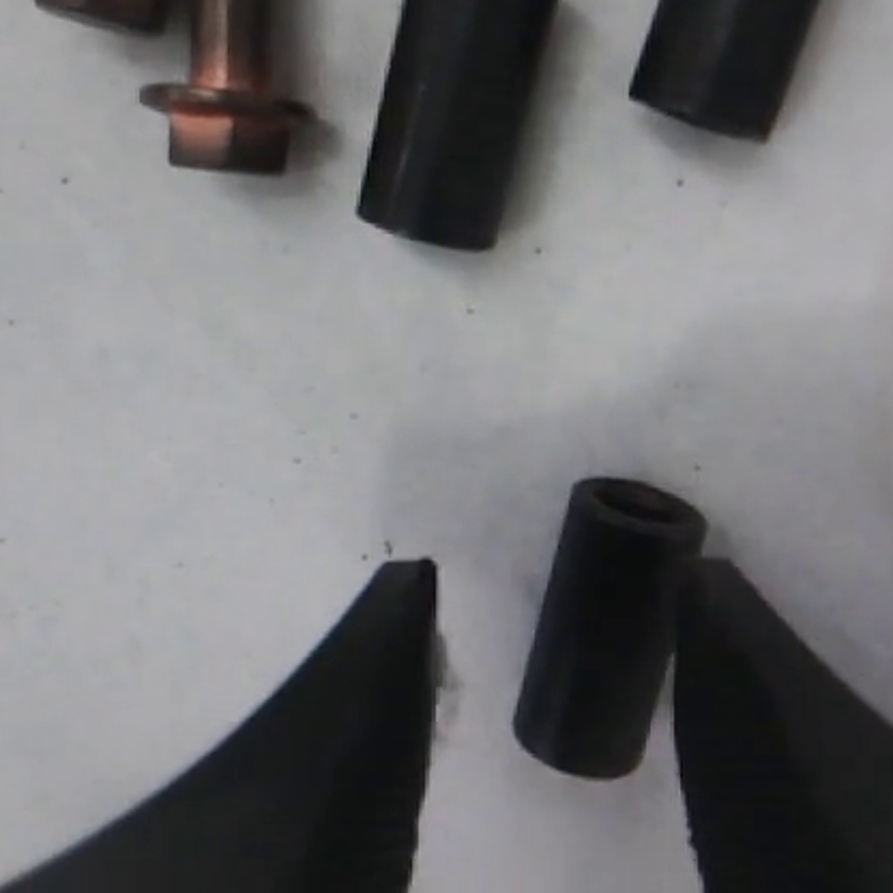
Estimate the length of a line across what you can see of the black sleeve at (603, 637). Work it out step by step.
True size ~ 3.8 cm
Edges: (567, 773), (646, 483)
Size in pixels = sqrt((646 - 567)**2 + (773 - 483)**2) = 301 px
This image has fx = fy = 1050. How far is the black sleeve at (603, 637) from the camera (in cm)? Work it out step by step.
Distance from the camera = focal length * true size / size in pixels = 1050 * 3.8 / 301 = 13.3 cm
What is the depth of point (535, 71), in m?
0.131
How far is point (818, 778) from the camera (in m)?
0.078
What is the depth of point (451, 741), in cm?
15.6
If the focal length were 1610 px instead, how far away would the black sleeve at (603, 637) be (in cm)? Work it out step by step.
Distance from the camera = focal length * true size / size in pixels = 1610 * 3.8 / 301 = 20.3 cm
